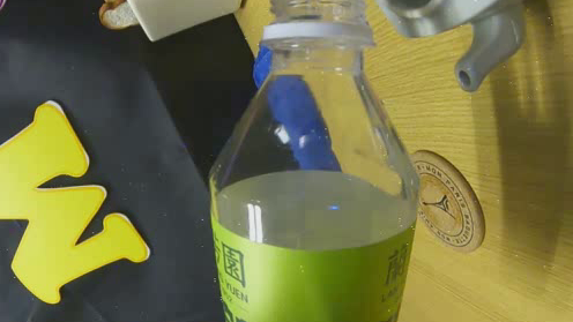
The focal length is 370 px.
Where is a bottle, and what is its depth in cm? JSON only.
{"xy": [312, 180], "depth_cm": 8.4}
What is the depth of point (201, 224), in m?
0.578
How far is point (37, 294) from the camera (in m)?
0.535
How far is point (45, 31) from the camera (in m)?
0.429
